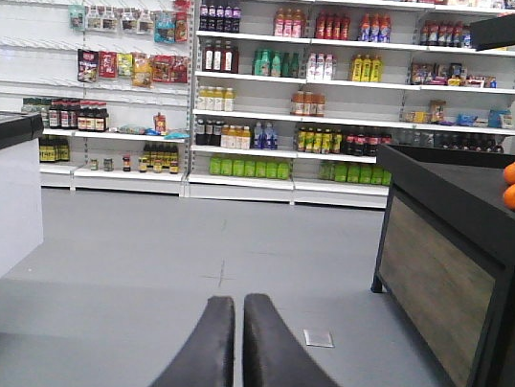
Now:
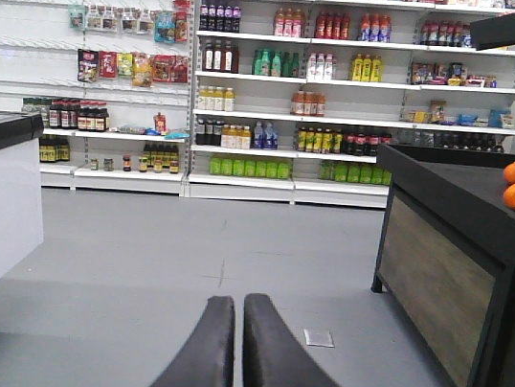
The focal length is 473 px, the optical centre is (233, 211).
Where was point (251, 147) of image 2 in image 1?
[250, 147]
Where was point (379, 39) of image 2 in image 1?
[379, 40]
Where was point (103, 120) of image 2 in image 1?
[103, 120]
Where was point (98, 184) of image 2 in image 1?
[97, 184]
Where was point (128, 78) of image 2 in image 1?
[128, 78]
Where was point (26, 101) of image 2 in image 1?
[26, 101]
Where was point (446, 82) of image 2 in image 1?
[446, 83]
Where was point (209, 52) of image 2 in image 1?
[208, 52]
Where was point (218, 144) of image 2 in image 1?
[218, 144]
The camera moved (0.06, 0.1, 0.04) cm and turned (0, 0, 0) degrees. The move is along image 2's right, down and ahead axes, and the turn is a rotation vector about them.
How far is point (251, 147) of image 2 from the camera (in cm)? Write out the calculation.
In image 1: (250, 147)
Lens distortion: small
With the camera's turn undone = (250, 147) rotated by (0, 0, 0) degrees = (250, 147)
Parallax in x = 250 - 251 = -1 px, too small to triangulate
Depth ≈ 396.9 cm
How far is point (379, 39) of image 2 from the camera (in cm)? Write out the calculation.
In image 1: (379, 40)
Lens distortion: small
With the camera's turn undone = (379, 40) rotated by (0, 0, 0) degrees = (379, 40)
Parallax in y = 40 - 39 = 1 px, too small to triangulate
Depth ≈ 371.7 cm
